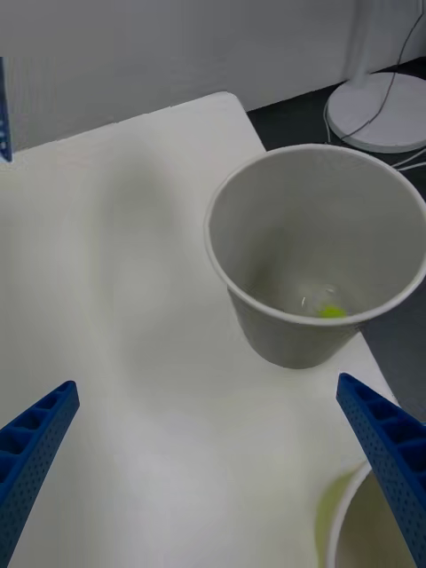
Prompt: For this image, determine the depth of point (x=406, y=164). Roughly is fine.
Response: 160 cm

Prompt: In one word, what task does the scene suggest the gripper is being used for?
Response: Sorting

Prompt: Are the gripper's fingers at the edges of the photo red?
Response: No, the gripper's fingers are blue.

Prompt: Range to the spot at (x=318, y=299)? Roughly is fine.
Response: 53 cm

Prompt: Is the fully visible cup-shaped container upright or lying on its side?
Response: Upright

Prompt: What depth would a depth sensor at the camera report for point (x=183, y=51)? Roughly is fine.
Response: 152 cm

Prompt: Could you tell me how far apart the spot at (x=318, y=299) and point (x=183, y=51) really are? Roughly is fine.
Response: 147 cm

